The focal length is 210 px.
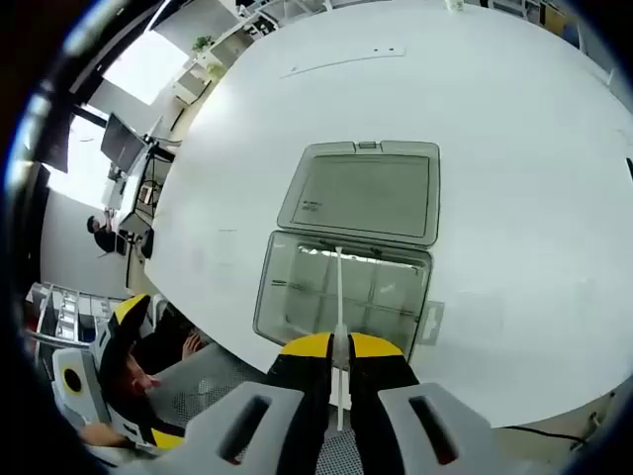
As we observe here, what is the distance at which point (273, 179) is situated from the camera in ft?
0.986

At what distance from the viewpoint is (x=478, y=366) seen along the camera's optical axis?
0.147 meters

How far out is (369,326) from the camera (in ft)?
0.668

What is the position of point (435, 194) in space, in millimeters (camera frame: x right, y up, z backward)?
(99, 45, -177)

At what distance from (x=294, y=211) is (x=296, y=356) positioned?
6.78 inches

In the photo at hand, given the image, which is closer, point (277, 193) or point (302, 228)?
point (302, 228)

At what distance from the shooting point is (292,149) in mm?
299

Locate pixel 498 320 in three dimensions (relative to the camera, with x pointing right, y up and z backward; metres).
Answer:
(0.169, -0.079, -0.150)

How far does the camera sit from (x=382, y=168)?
21.5cm

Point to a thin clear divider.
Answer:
[340, 312]

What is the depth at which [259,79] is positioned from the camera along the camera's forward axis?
434 millimetres

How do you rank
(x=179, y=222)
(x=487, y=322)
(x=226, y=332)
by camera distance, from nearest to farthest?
(x=487, y=322), (x=226, y=332), (x=179, y=222)

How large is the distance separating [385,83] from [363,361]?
36.7 cm

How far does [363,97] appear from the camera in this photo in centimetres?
27.0

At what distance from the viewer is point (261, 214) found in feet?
0.967

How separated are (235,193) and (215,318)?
0.719 feet

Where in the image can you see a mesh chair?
(188, 386)

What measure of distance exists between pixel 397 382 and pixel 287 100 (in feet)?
1.488

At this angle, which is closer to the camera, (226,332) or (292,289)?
(292,289)
